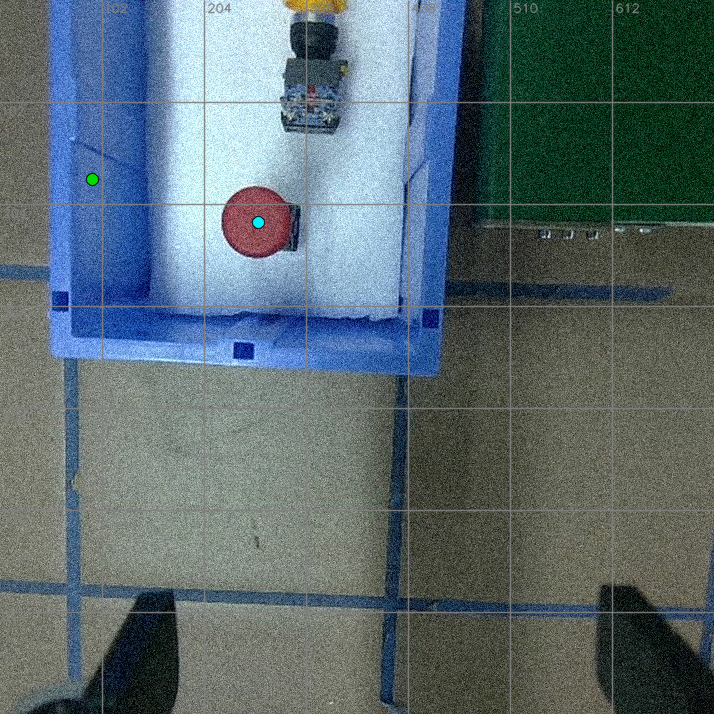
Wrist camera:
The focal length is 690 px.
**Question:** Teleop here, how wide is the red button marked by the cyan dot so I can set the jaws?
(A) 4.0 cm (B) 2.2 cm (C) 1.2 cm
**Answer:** (A) 4.0 cm

